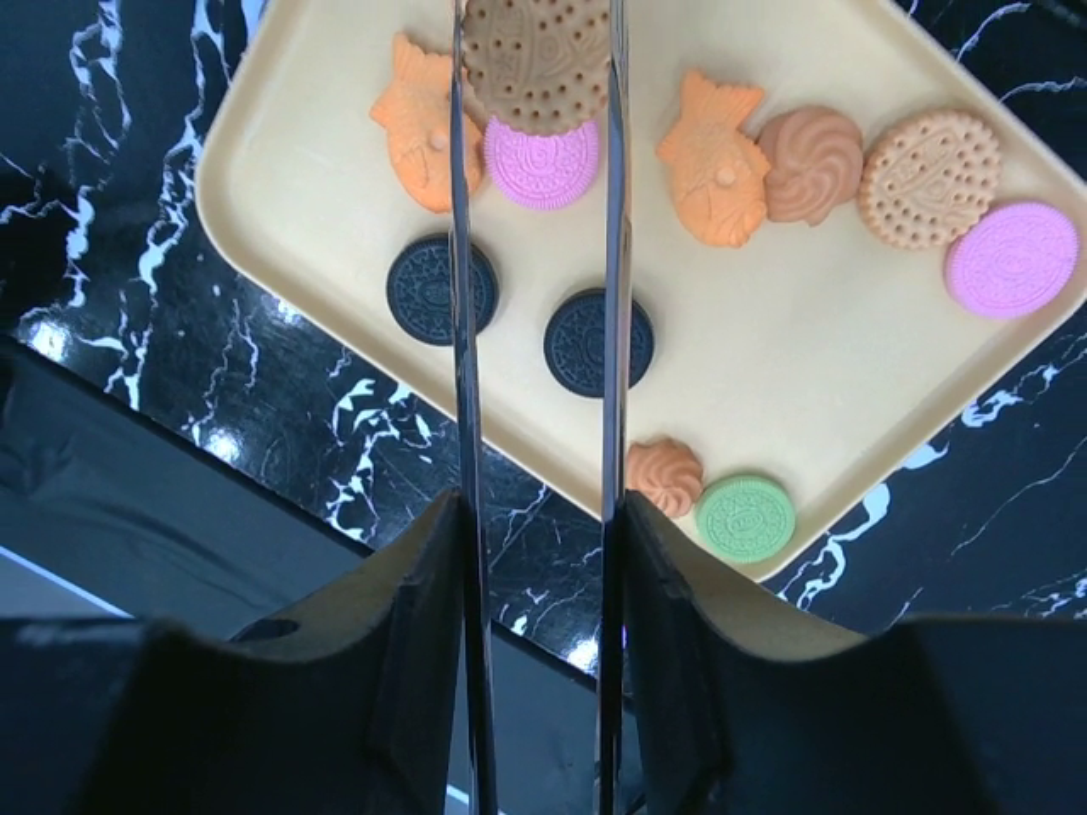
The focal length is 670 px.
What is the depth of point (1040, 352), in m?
0.273
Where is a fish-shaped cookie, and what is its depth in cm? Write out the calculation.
Location: (719, 168)
Opposite edges: (704, 241), (721, 85)
Apparent span = √((721 - 704)² + (241 - 85)²) = 157 px
Real span ≈ 5.4 cm
Distance from the camera = focal length × real span / apparent span = 670 × 5.4 / 157 = 23.0 cm
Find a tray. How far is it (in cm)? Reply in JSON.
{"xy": [817, 352], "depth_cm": 27.9}
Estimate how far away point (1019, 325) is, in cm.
26.3
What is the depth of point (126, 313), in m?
0.305
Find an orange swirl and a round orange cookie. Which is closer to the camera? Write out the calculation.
Orange swirl: pixel (663, 467), depth ≈ 29.7 cm
Round orange cookie: pixel (929, 179), depth ≈ 23.8 cm
Compare the depths: 23.8 < 29.7
Closer: round orange cookie
